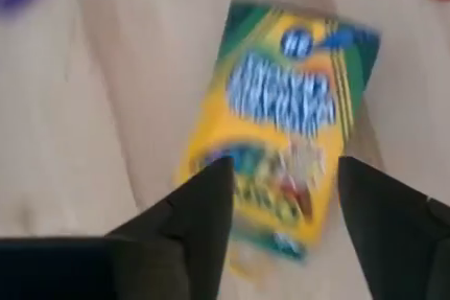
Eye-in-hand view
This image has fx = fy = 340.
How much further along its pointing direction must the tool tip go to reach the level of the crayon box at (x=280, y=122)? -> That'd be 44 mm.
